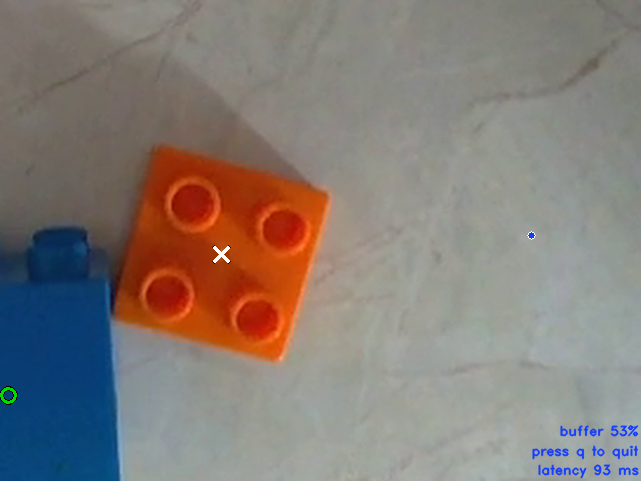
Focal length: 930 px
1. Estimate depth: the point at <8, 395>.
5.2 inches
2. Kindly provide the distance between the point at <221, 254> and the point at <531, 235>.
2.4 inches
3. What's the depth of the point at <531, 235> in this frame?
7.2 inches
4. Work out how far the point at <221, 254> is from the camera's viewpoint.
6.3 inches
